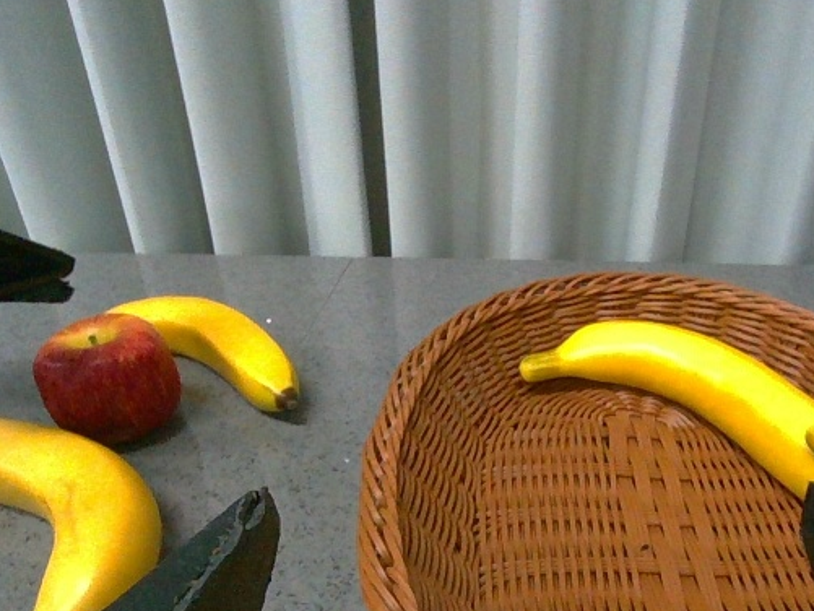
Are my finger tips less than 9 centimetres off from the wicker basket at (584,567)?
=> no
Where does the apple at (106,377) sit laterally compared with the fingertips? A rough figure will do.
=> 20 centimetres to the left or so.
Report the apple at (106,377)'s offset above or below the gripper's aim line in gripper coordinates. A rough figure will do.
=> In the gripper frame, the vertical correction needed to align with the apple at (106,377) is 11 centimetres down.
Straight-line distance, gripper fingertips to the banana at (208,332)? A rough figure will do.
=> 37 centimetres from the fingertips.
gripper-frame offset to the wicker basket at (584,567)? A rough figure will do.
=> Shift 4 centimetres to the right, 15 centimetres down and 12 centimetres forward.
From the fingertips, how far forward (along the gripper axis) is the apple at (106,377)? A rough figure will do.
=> 21 centimetres forward.
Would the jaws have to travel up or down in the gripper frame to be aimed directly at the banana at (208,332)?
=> To aim directly at the banana at (208,332), the end effector must shift, in its own frame, down.
